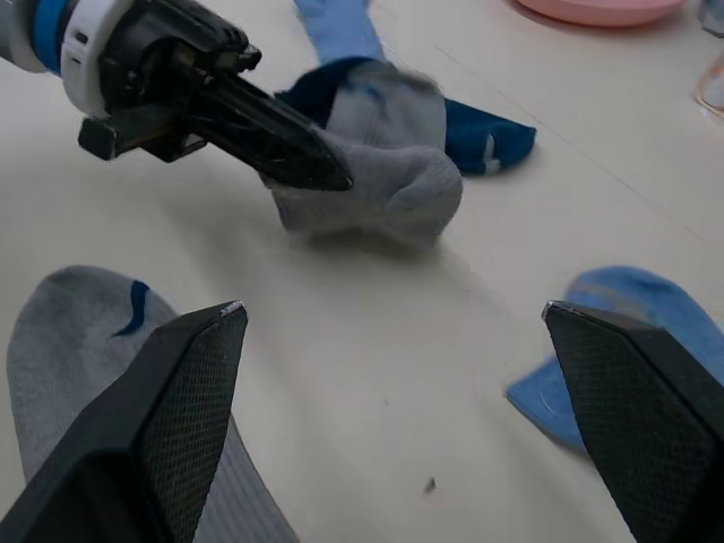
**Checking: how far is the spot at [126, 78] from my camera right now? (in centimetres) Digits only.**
17.0

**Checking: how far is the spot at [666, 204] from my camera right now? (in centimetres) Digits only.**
27.7

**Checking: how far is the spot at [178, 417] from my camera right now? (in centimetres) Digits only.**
6.6

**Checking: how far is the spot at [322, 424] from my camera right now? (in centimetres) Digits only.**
18.7

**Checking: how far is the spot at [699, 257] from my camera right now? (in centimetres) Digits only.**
24.7

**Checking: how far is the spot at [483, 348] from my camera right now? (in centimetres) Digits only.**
21.0

